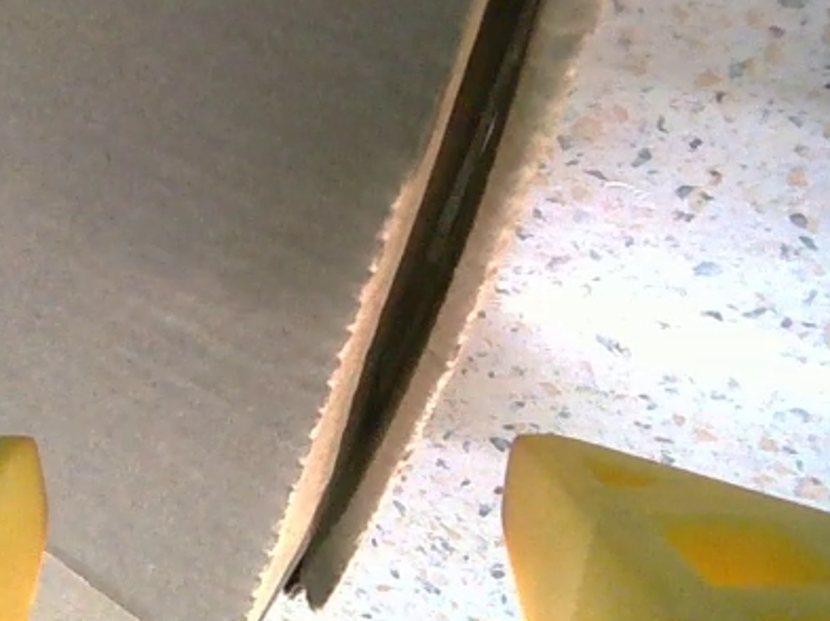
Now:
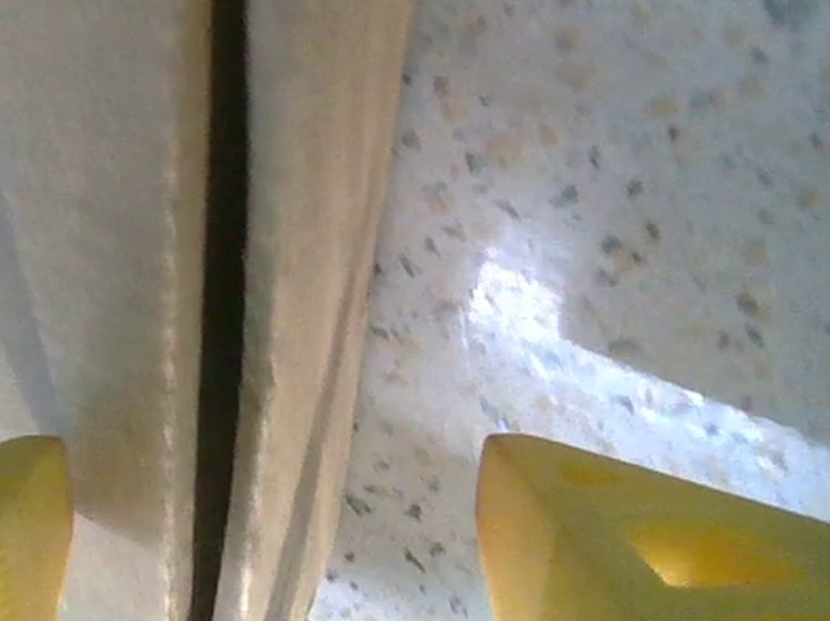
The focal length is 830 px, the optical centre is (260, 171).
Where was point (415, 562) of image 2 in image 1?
hidden
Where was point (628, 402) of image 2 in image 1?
[716, 313]
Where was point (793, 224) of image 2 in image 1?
[822, 152]
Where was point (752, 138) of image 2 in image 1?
[781, 91]
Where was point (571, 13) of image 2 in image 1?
[627, 18]
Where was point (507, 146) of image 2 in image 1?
[590, 126]
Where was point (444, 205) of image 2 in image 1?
[545, 180]
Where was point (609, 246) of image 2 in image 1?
[682, 191]
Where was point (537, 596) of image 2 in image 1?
on the gripper
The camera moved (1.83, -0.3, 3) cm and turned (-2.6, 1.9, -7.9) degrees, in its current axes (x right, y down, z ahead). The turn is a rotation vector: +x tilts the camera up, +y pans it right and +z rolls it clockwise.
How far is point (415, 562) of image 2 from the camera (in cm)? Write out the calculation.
Match in image 1: hidden, so can't triangulate
Depth ≈ 13.1 cm
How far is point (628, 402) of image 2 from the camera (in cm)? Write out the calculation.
Match in image 1: (716, 313)
Lens distortion: small
Without the rotation = (716, 313) rotated by (2.6, -1.9, 7.9) degrees = (657, 330)
Parallax in y = 330 - 402 = -72 px
Pixels from centre = 330 - 171 = 159 px
Depth = (focal length * move down - pixels from centre * move ahead) / parallax = (830 * (-0.3) - 159 * 3) / (-72) = (-249 - 477) / (-72) = -726 / (-72) = 10.1 cm
